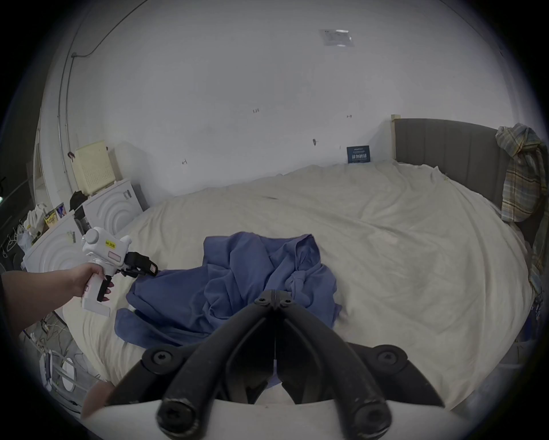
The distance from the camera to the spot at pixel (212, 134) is 992 mm.
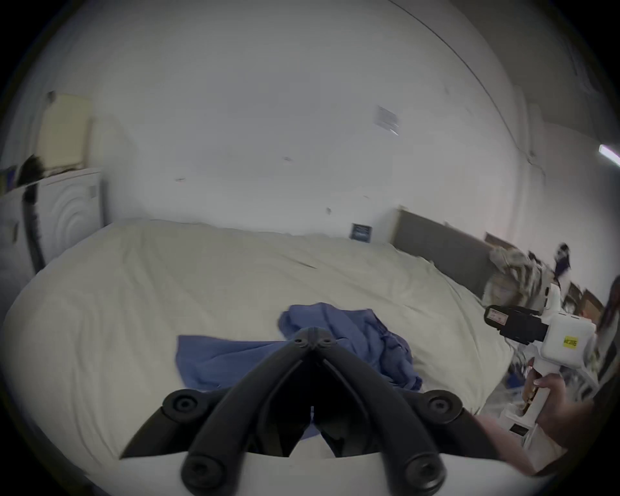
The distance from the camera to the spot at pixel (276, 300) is 517 mm.
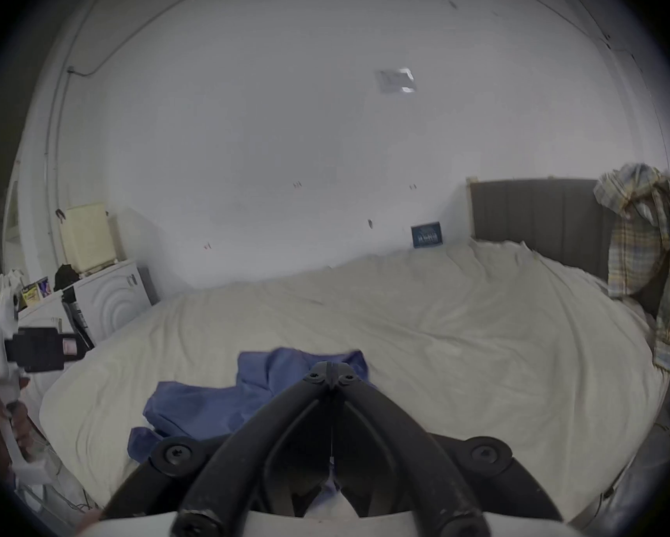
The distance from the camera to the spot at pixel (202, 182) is 1105 mm.
